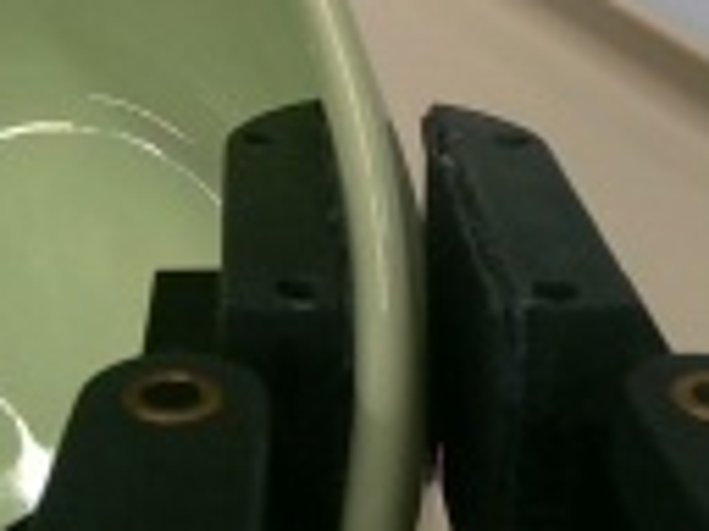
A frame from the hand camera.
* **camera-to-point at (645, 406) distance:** 7.0 cm
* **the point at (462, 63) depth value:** 22.3 cm
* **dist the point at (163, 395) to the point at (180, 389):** 0.1 cm
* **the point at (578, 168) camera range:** 21.1 cm
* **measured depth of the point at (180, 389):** 6.8 cm
